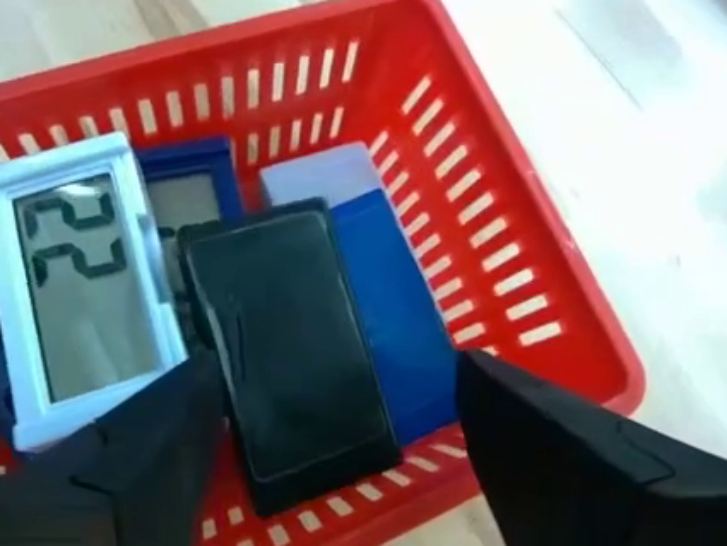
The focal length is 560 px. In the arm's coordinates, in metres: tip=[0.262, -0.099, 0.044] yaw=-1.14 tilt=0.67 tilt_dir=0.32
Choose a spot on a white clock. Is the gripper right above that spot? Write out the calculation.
White clock: at (77, 290)
Where the gripper would land: (338, 386)
Offset right in the picture: about -0.056 m
Offset up in the picture: about 0.019 m
Picture right, in the arm's axes = (cos(yaw), sin(yaw)) = (cos(-1.14), sin(-1.14)) = (0.418, -0.909)
Picture up, in the arm's axes = (-sin(yaw), cos(yaw)) = (0.909, 0.418)
Move = offset right * picture right + offset up * picture up = -0.056 * (0.418, -0.909) + 0.019 * (0.909, 0.418) = (-0.006, 0.059) m
New position = tip + move = (0.262, -0.099) + (-0.006, 0.059) = (0.256, -0.040) m
Distance to move = sqrt((-0.006)^2 + 0.059^2) = 0.059 m
Lined up (within 0.02 m)? 0.059 >= 0.02, so no
